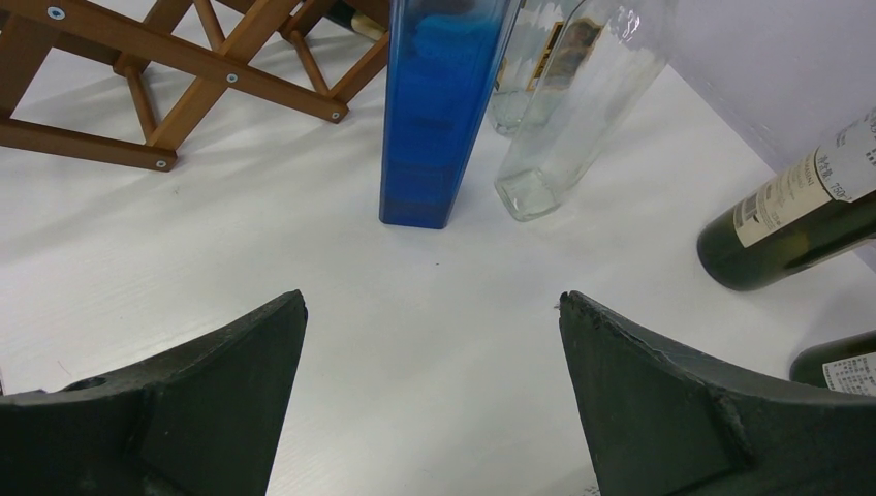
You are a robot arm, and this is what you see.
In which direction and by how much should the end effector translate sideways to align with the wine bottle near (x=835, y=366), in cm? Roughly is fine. 31 cm right.
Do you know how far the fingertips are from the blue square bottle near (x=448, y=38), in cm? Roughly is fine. About 14 cm straight-line.
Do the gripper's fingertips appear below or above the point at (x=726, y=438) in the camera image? The gripper's fingertips appear above the point at (x=726, y=438) in the camera image.
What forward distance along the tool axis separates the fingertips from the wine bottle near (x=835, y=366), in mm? 64 mm or so.
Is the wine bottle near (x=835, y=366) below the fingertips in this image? Yes.
